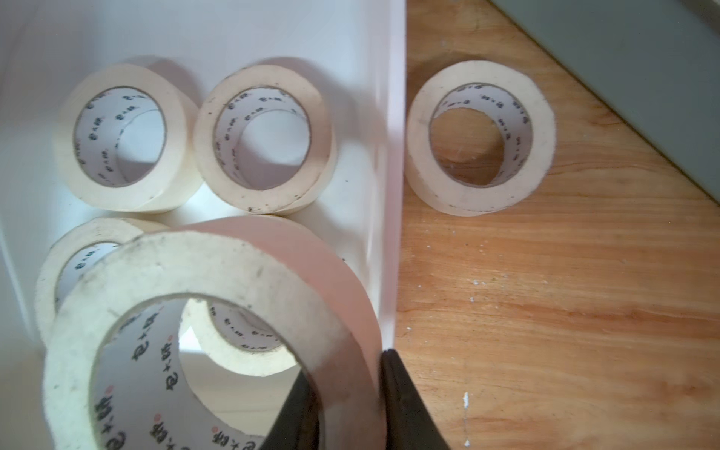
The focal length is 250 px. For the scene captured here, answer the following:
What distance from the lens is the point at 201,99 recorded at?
24.3 centimetres

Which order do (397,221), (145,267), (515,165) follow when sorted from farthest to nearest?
(515,165), (397,221), (145,267)

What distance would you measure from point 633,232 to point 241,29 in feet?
1.347

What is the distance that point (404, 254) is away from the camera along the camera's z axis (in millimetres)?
237

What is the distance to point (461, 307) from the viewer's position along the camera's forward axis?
0.770 ft

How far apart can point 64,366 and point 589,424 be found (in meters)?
0.349

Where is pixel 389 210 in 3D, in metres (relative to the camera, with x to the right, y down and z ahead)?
(0.016, -0.008, 0.146)

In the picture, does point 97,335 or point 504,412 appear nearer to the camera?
point 97,335

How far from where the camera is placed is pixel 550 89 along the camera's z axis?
244 mm

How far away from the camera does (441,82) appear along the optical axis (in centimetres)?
20.9

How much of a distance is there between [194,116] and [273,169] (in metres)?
0.077

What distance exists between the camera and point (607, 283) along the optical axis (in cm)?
23.5

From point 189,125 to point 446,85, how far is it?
0.217m

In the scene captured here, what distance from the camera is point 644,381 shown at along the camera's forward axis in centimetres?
23.1

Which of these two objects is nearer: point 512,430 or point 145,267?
point 145,267

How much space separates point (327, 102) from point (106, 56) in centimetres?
23.3

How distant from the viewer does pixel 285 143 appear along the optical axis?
24.0 cm

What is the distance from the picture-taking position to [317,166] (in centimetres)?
20.3

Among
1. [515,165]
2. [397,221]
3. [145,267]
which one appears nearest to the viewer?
[145,267]

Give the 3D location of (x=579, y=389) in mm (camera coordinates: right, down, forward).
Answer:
(193, 135, 231)

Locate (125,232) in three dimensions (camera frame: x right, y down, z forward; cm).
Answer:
(-19.1, 0.5, 20.0)

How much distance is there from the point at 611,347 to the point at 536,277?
0.278ft

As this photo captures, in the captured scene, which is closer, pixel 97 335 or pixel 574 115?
pixel 97 335
